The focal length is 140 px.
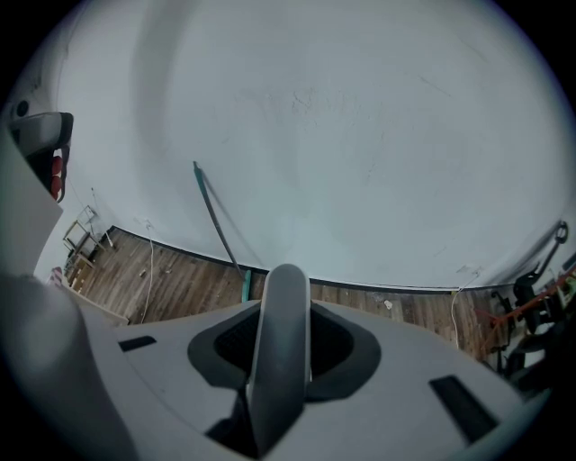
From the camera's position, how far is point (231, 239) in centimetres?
67.5

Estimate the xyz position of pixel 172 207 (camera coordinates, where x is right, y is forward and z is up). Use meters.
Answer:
(-0.610, 0.588, 0.134)

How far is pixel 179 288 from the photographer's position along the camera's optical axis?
2.691 feet

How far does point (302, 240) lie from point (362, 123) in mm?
438

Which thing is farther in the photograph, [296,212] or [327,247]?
[327,247]

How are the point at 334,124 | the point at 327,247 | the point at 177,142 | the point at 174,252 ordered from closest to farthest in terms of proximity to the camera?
1. the point at 334,124
2. the point at 177,142
3. the point at 327,247
4. the point at 174,252

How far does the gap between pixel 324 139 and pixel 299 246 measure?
421 millimetres

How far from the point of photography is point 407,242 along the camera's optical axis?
1.412 feet

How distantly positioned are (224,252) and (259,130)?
722mm

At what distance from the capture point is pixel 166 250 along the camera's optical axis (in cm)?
104.5

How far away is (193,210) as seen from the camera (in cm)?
56.9

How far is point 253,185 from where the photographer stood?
41.4 centimetres

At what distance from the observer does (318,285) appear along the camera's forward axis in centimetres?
81.3

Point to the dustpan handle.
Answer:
(282, 360)

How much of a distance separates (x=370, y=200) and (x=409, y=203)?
5.05 inches

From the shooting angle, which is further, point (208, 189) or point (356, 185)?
point (208, 189)

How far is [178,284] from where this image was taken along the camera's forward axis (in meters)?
0.838

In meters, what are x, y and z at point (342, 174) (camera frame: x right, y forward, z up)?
(0.144, 0.328, 0.155)
